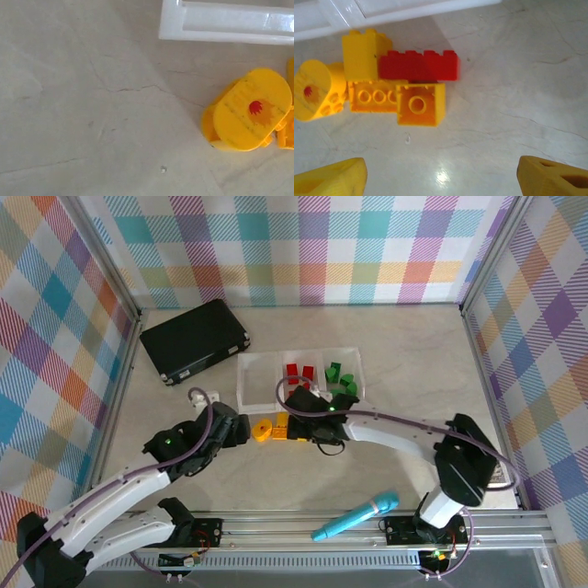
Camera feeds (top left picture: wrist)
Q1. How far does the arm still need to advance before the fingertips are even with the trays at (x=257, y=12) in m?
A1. ~0.149 metres.

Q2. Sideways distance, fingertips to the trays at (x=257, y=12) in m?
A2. 0.079 metres right.

